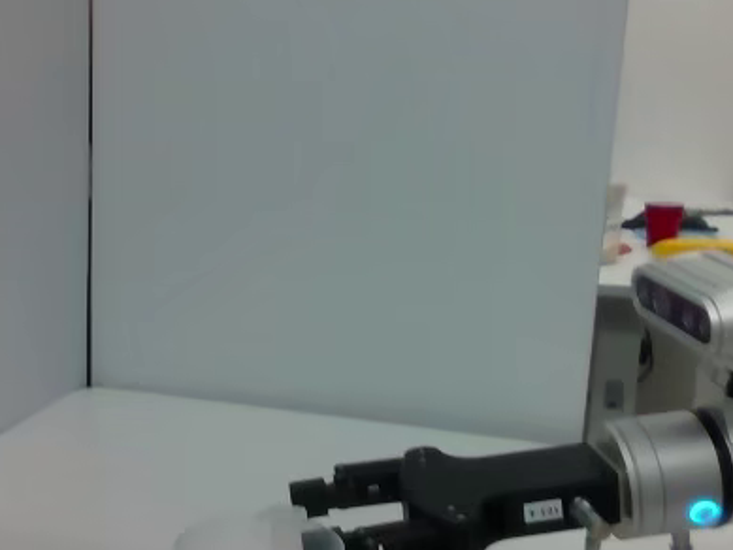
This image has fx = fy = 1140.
| the point at <10, 59> or the point at <700, 117> nearer camera | point at <10, 59> |
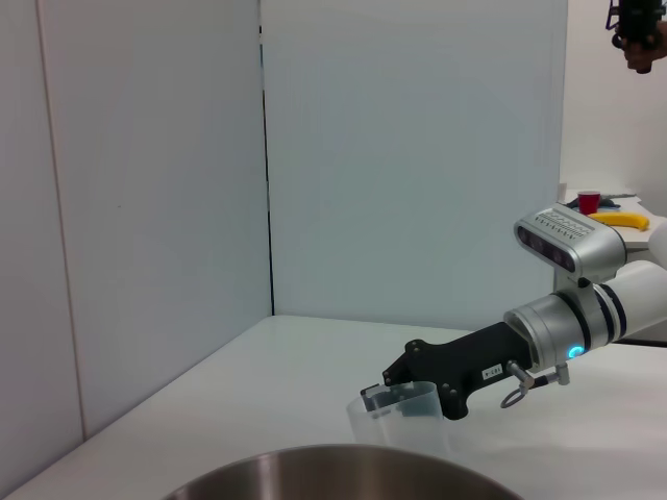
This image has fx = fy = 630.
| the point at <390, 340> or the banana located at <622, 220> nearer camera | point at <390, 340> |
